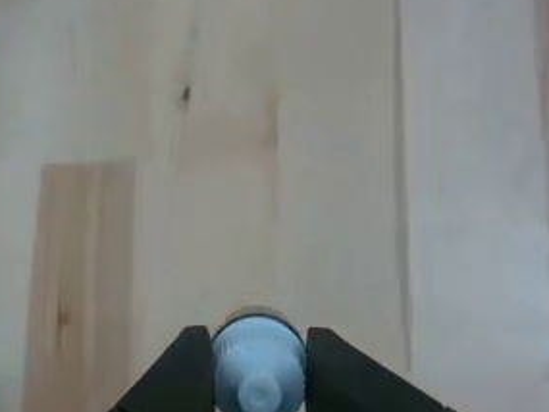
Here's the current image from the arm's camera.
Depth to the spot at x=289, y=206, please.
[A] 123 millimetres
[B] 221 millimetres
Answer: [B]
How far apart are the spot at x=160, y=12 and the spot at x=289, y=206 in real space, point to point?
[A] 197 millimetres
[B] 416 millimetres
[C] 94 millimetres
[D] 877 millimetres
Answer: [C]
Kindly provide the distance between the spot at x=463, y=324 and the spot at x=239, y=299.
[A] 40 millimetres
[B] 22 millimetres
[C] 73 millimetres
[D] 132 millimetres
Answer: [C]
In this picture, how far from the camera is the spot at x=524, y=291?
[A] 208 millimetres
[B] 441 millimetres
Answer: [A]
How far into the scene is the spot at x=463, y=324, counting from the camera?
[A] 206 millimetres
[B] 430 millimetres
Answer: [A]
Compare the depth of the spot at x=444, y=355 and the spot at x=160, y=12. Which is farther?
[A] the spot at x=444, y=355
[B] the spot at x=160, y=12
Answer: [B]
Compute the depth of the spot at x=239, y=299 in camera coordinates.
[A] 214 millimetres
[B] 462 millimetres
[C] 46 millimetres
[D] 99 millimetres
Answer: [A]
